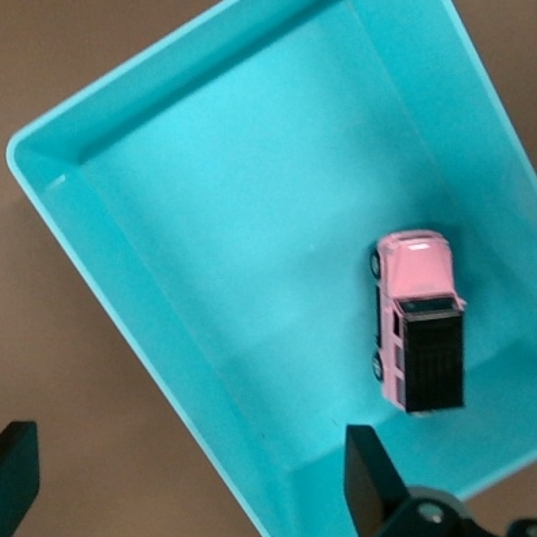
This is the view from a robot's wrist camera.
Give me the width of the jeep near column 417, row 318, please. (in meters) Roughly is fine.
0.05

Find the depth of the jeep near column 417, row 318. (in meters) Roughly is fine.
0.33

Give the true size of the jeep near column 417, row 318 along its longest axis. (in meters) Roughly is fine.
0.12

